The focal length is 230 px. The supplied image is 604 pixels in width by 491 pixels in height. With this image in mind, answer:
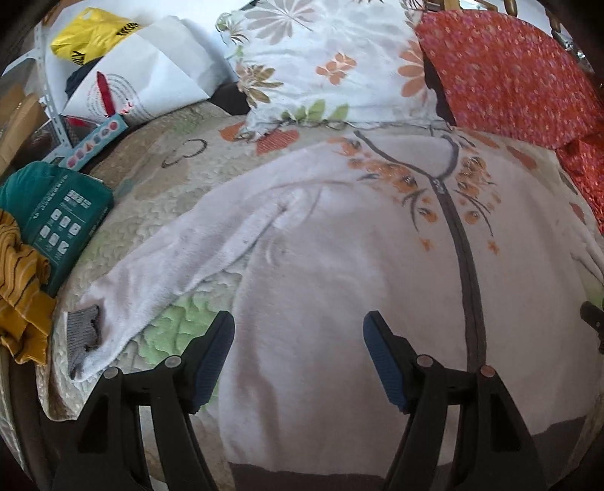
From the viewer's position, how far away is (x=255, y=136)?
1.297ft

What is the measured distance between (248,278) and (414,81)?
46.1cm

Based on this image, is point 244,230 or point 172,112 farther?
point 172,112

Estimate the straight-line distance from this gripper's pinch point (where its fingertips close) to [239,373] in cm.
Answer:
7.3

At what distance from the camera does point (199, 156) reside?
389 millimetres

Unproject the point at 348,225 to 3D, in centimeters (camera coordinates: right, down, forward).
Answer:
(5.3, -2.9, 24.1)

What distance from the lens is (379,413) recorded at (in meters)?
0.125

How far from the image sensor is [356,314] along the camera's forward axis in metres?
0.178

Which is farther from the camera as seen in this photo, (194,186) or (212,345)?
(194,186)

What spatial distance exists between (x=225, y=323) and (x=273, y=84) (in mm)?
465

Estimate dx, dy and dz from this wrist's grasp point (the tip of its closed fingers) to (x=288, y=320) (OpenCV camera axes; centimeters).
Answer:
(-0.8, 1.9, 4.9)

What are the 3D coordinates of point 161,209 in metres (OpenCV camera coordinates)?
(-0.206, -0.066, 0.301)

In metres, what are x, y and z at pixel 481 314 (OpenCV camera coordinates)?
(0.156, 0.052, 0.148)

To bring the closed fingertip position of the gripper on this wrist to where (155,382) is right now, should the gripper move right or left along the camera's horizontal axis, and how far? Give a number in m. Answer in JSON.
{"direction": "left", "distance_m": 0.049}

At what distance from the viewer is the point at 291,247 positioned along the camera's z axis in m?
0.228

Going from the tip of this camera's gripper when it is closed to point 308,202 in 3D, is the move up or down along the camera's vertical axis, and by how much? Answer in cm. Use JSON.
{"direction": "up", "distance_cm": 9.1}

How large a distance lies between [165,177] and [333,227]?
325 millimetres

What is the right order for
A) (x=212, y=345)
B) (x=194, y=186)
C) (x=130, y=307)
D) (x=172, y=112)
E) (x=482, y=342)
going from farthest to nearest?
(x=172, y=112) > (x=194, y=186) > (x=130, y=307) > (x=482, y=342) > (x=212, y=345)

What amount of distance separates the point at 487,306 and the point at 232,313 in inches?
8.70

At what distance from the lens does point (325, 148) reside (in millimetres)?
338

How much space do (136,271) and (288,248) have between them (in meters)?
0.185

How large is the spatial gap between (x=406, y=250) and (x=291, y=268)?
0.365ft

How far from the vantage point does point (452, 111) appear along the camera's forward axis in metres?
0.401

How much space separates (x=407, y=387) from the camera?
63 millimetres

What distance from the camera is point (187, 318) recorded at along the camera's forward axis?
7.39 inches

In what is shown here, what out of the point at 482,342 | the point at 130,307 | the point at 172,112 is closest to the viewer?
the point at 482,342

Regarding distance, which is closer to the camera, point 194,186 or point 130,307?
point 130,307
